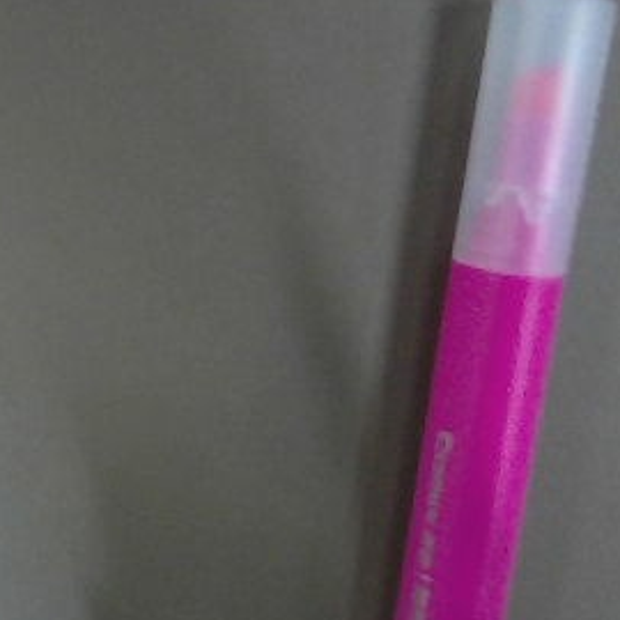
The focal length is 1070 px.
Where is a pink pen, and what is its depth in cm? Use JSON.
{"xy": [549, 35], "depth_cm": 13.4}
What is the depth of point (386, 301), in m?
0.151
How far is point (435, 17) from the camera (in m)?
0.142
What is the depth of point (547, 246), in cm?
14.0
